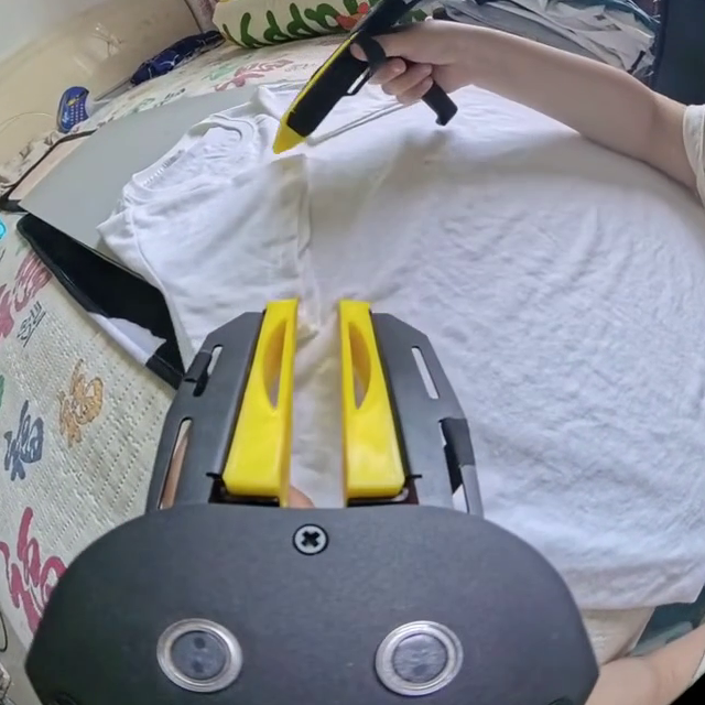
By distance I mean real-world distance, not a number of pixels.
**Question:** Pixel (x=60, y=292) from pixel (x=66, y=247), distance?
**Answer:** About 0.146 metres.

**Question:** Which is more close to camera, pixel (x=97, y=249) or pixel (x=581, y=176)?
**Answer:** Pixel (x=581, y=176).

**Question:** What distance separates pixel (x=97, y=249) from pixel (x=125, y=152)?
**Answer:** About 0.531 metres.

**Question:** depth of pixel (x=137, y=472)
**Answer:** About 0.255 metres.

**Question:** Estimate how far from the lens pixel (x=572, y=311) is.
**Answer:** About 0.252 metres.

